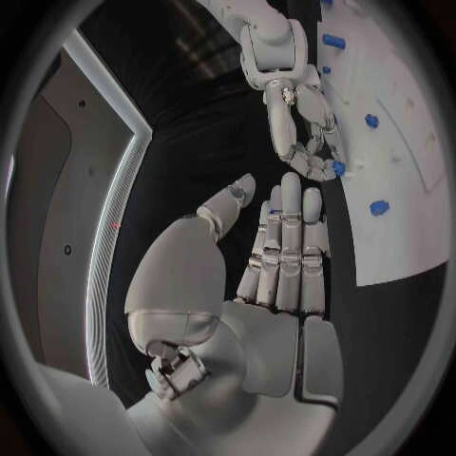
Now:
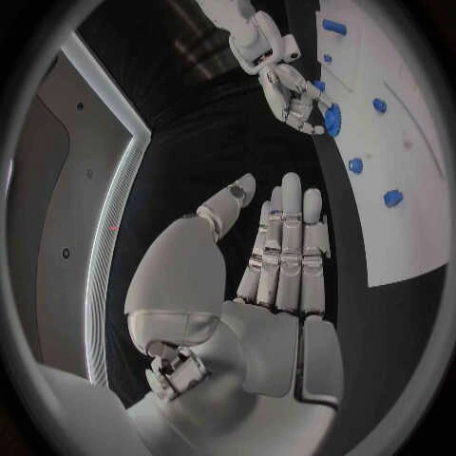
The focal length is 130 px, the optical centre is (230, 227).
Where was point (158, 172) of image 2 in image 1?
[158, 171]
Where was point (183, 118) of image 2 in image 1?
[184, 117]
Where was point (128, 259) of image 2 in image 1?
[129, 257]
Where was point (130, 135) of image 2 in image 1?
[132, 133]
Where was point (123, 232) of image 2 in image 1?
[124, 230]
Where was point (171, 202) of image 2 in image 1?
[172, 202]
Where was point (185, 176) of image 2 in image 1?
[186, 176]
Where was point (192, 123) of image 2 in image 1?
[193, 123]
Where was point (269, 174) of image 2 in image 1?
[268, 174]
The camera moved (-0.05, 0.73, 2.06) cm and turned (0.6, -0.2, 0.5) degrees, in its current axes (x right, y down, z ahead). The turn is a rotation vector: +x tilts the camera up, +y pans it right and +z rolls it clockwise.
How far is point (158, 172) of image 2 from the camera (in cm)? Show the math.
In image 1: (158, 171)
Lens distortion: too large to triangulate
Depth by eye: about 110.2 cm
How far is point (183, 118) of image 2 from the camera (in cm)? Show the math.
In image 1: (184, 117)
Lens distortion: too large to triangulate
Depth by eye: about 128.8 cm
